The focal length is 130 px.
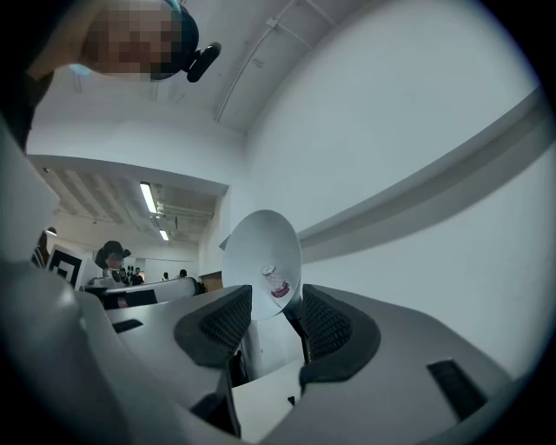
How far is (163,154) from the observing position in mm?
911

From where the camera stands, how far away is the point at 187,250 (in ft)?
17.70

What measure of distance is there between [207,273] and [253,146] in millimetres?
3121

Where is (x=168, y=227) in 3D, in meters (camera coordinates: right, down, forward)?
(-3.414, 0.204, 3.467)

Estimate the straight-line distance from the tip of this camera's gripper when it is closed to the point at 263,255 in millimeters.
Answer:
80

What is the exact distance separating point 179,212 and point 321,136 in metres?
3.35

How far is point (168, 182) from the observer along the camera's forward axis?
3.384 ft

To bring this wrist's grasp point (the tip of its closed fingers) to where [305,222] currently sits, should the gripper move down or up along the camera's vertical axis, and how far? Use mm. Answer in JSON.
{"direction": "up", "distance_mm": 43}

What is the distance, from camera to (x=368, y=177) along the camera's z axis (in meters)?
0.40

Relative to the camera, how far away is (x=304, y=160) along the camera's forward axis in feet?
2.22

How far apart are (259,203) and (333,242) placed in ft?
2.03

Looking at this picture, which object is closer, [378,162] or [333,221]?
[378,162]

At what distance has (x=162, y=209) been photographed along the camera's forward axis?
2475 mm

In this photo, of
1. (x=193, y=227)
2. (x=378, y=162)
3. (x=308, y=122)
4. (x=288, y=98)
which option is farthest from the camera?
(x=193, y=227)

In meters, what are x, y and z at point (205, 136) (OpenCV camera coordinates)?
(-0.815, -0.954, 1.238)

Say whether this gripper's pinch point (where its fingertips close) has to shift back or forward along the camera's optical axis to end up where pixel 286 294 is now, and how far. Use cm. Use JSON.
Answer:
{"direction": "forward", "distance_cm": 8.4}

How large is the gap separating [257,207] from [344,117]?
814 mm

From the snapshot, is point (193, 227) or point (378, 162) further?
point (193, 227)

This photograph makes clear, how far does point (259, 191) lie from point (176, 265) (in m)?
6.24

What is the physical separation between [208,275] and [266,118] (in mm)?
3525

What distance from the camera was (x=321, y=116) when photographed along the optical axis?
1.965ft

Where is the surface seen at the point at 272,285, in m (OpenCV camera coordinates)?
(-0.007, 0.091, 0.173)

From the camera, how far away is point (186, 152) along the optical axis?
105.1 centimetres

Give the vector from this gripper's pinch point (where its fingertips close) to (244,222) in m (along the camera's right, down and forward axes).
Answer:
(-0.040, -0.050, 0.079)

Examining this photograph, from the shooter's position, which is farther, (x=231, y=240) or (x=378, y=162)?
(x=378, y=162)

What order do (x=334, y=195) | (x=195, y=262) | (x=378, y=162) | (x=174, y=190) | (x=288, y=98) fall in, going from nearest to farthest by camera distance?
(x=378, y=162), (x=334, y=195), (x=288, y=98), (x=174, y=190), (x=195, y=262)

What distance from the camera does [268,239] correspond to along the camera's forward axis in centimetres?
18.3
